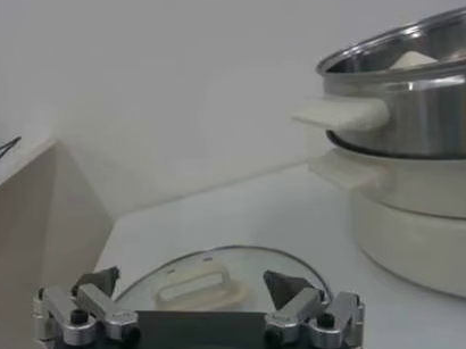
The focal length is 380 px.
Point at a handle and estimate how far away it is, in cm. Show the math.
Location: (339, 114)
Edge pixels: (299, 110), (389, 117)
Apparent span = sqrt((389 - 299)^2 + (117 - 110)^2) = 90 px
Actual span: about 8.4 cm
Distance from the camera = focal length * actual span / apparent span = 380 * 8.4 / 90 = 35.5 cm
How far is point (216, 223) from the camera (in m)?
0.627
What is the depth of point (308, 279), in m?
0.438
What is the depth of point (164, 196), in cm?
78.6
